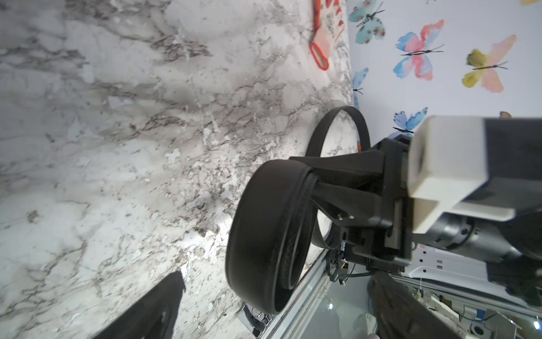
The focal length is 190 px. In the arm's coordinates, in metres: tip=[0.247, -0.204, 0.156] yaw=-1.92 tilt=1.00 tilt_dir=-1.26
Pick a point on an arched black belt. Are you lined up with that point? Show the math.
Arched black belt: at (273, 230)
Going straight down, the gripper lands at: (252, 272)
Error right in the picture ≈ 0.006 m
Error up in the picture ≈ 0.021 m
Picture right, in the arm's axes = (cos(yaw), sin(yaw)) = (cos(-1.92), sin(-1.92)) = (-0.342, -0.940)
Picture up, in the arm's axes = (-sin(yaw), cos(yaw)) = (0.940, -0.342)
Move = error right × picture right + error up × picture up = 0.006 × (-0.342, -0.940) + 0.021 × (0.940, -0.342) = (0.018, -0.013) m
New position = tip + move = (0.247, -0.204) + (0.018, -0.013) = (0.265, -0.217) m
Distance to move = √(0.018² + (-0.013)²) = 0.022 m
Lined up (within 0.02 m)? 0.022 ≥ 0.02, so no
